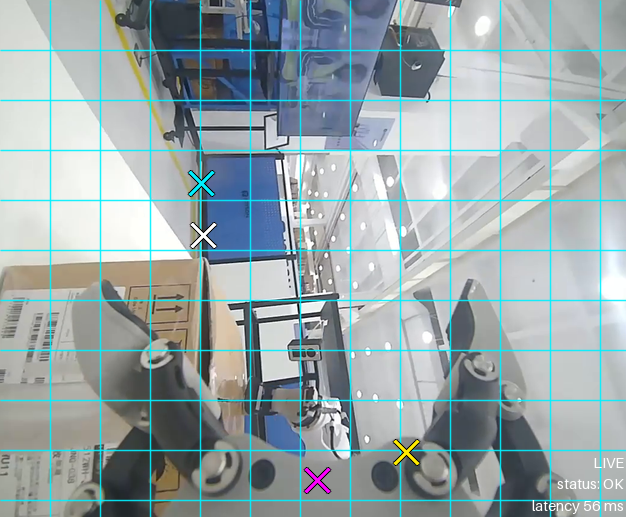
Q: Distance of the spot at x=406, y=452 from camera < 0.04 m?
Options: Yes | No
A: No
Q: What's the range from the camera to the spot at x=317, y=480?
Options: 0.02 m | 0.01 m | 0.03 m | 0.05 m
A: 0.05 m
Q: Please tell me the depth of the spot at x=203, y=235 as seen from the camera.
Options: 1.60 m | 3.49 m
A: 3.49 m
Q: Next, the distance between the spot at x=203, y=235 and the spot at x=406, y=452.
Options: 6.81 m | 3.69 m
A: 3.69 m
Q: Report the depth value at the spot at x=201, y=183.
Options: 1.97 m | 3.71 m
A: 3.71 m
